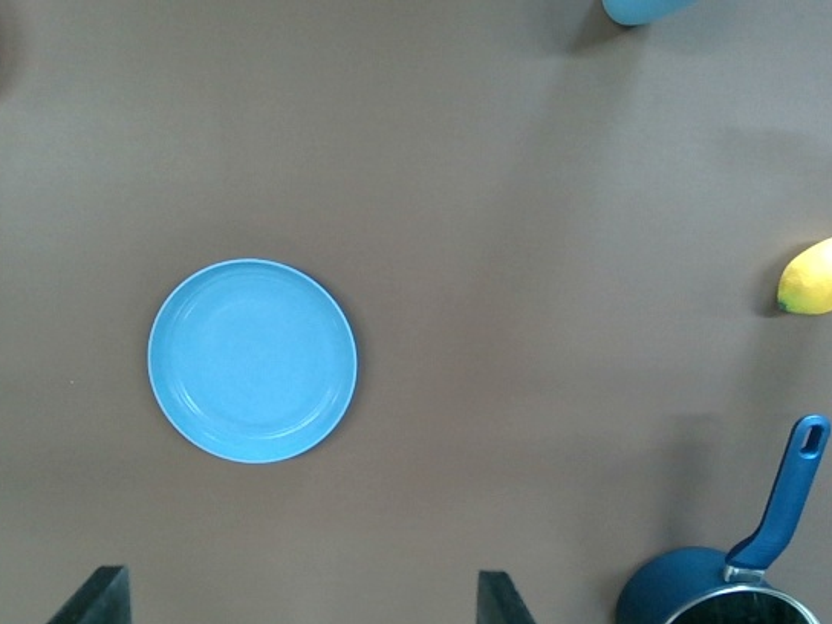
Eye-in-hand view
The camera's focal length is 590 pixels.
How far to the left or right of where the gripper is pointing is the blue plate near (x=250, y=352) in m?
Seen from the wrist camera, the blue plate near (x=250, y=352) is offset from the fingertips by 0.082m left.
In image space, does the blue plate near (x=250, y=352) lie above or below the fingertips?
The blue plate near (x=250, y=352) appears above the fingertips in the frame.
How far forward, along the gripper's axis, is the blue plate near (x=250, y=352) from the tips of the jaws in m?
Along where the gripper points, the separation between its tips and the blue plate near (x=250, y=352) is 0.427m.
